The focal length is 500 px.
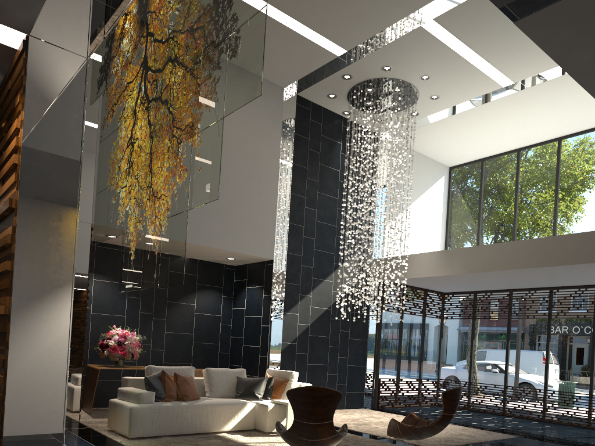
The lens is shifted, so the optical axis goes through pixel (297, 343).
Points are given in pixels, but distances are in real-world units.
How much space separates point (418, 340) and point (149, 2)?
8958 millimetres

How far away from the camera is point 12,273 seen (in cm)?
264

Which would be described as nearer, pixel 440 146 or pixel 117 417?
pixel 117 417

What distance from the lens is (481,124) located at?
33.1 feet

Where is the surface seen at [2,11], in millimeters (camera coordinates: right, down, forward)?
(-1459, -1638, 2475)

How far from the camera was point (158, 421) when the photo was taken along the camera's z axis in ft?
20.2

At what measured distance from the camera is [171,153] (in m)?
4.09

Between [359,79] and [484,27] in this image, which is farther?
[359,79]

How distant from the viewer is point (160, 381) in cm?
651

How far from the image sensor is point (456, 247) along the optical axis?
40.0ft

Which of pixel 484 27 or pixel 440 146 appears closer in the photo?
pixel 484 27

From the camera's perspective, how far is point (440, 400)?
12300mm

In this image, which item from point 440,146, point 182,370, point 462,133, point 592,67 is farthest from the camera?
point 440,146

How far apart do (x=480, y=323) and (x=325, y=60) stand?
21.7 ft

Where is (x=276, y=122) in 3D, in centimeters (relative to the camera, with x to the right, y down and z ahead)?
(-38, -399, 904)

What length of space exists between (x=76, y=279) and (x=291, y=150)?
462cm

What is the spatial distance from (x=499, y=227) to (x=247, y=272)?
19.5 feet

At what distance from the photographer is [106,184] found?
531 centimetres

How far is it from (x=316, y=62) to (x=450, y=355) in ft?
23.5

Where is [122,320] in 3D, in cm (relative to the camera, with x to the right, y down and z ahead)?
(-303, -39, 868)

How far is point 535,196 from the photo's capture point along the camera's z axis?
10.8 m

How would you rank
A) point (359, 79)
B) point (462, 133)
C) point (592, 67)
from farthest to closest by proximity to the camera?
1. point (462, 133)
2. point (359, 79)
3. point (592, 67)

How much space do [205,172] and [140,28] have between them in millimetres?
2265
